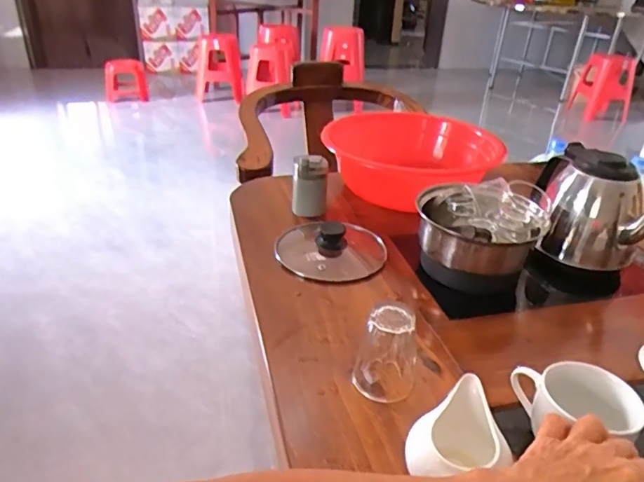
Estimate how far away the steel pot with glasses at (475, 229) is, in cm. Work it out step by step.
Edge pixels: (419, 229), (549, 229)
Real size ≈ 17.0 cm
Size in pixels = 549 - 419 = 130 px
Focal length ≈ 500 px
Depth = focal length * real size / size in pixels = 500 * 17.0 / 130 = 65.4 cm
